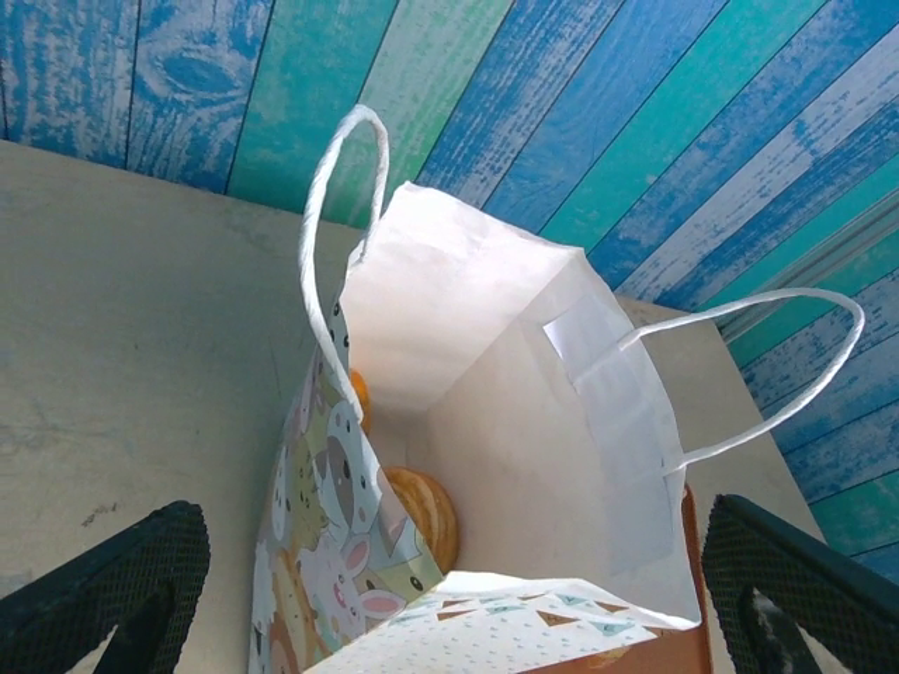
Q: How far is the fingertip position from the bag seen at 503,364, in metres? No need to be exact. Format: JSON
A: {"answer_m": 0.28}
